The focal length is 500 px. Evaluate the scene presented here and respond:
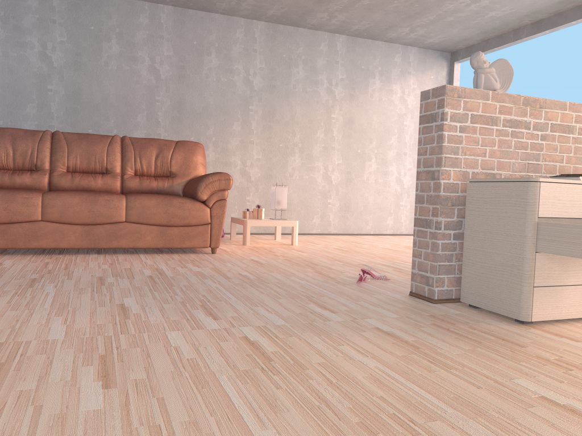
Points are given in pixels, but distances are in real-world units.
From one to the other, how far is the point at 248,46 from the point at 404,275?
3.61 metres

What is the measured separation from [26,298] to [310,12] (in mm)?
4375

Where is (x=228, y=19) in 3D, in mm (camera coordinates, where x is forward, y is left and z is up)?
(5665, 699, 2233)

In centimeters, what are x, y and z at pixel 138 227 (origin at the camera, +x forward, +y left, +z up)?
(377, 114, -7)

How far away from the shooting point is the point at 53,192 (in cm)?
359

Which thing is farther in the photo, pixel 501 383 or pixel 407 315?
pixel 407 315

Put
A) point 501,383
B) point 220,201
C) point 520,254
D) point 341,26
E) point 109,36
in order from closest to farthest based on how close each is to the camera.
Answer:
point 501,383, point 520,254, point 220,201, point 109,36, point 341,26

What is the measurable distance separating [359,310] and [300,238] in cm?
342

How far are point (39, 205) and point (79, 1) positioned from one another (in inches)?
105

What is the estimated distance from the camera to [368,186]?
6.45m

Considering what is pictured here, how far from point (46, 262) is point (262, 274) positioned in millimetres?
1407

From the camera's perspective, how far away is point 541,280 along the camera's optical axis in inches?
82.1

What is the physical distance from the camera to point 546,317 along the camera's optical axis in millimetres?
2110

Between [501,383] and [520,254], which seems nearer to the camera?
[501,383]

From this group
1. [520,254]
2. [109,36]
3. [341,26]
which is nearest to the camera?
[520,254]

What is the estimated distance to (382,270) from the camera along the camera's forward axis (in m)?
3.48

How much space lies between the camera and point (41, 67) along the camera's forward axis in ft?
16.4

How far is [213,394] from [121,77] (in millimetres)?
4739

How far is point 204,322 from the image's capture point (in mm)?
1947

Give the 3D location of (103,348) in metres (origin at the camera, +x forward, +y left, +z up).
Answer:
(1.59, 0.59, -0.41)

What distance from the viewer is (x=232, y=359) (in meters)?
1.53

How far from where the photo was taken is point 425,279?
2521 millimetres

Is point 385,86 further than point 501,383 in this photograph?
Yes
